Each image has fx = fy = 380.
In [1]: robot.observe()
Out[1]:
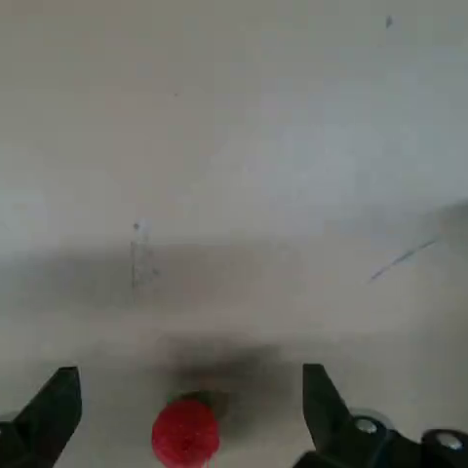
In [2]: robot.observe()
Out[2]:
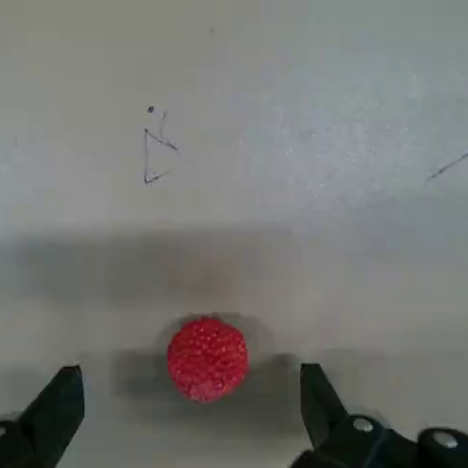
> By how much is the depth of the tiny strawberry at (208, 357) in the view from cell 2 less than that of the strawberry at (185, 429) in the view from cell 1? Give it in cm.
2.4 cm.
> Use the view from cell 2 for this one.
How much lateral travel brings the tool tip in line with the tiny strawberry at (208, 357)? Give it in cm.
0.6 cm right.
